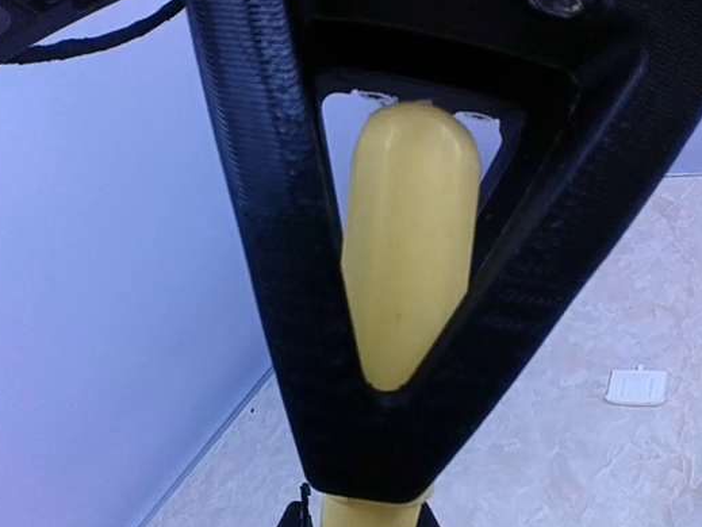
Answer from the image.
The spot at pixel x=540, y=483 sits 31 centimeters from the camera.
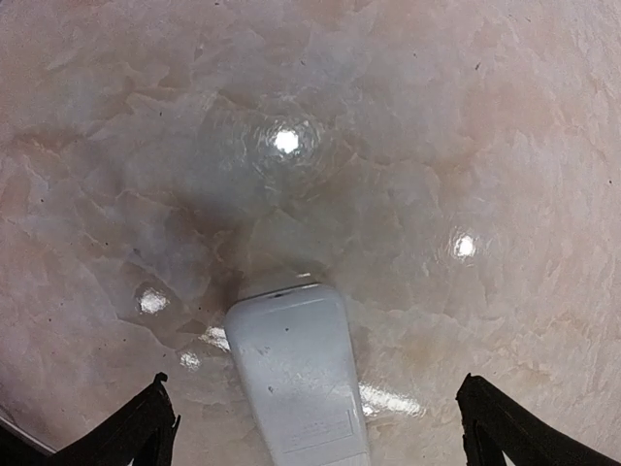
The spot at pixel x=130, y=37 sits 13 centimeters from the camera.
